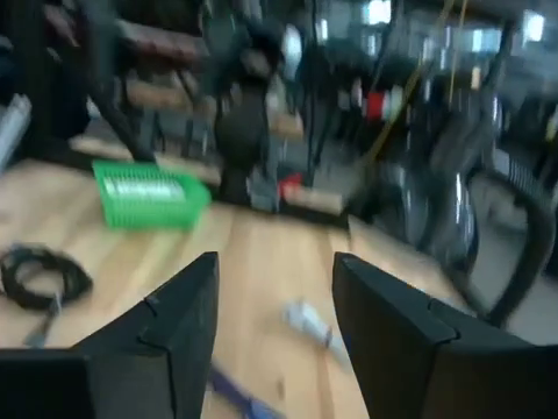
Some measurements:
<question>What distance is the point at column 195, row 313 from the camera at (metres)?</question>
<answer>0.075 m</answer>
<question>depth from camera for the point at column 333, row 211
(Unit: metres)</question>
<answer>0.733 m</answer>
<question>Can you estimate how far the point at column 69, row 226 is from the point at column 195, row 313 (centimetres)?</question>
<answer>48.2 cm</answer>
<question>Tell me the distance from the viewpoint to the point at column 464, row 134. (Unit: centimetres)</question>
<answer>34.0 cm</answer>
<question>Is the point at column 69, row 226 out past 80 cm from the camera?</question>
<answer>nope</answer>
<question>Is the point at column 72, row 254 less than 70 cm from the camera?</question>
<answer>yep</answer>
